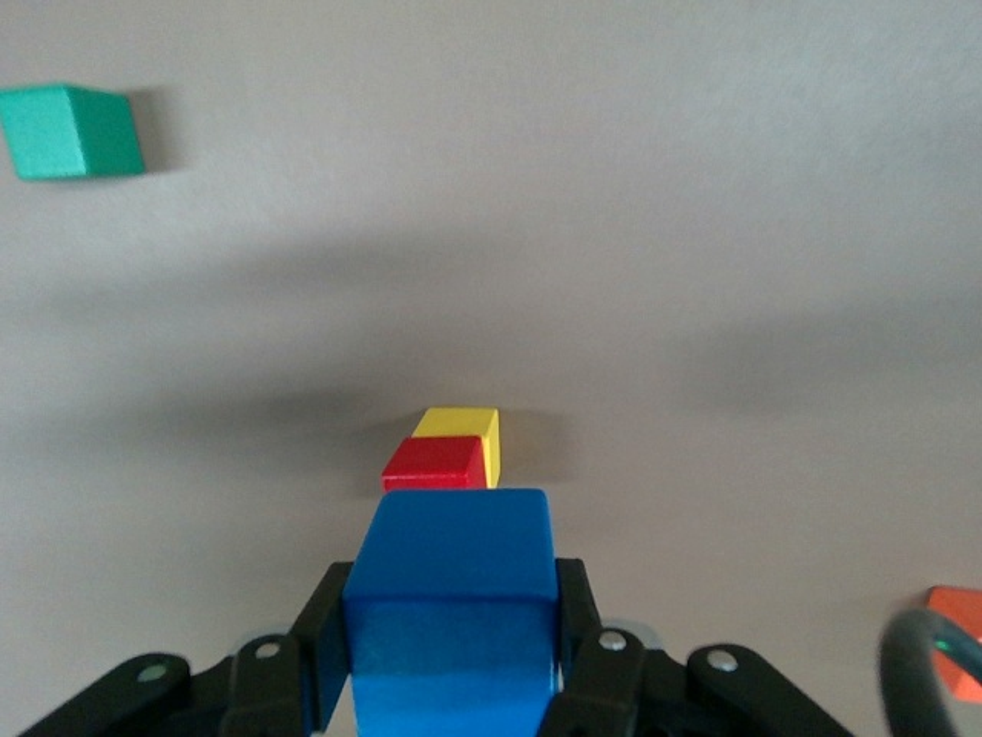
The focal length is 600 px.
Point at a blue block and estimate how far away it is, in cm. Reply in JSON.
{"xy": [450, 611], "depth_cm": 13.1}
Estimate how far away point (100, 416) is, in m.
0.448
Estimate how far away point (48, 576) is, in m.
0.505
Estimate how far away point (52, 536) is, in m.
0.491
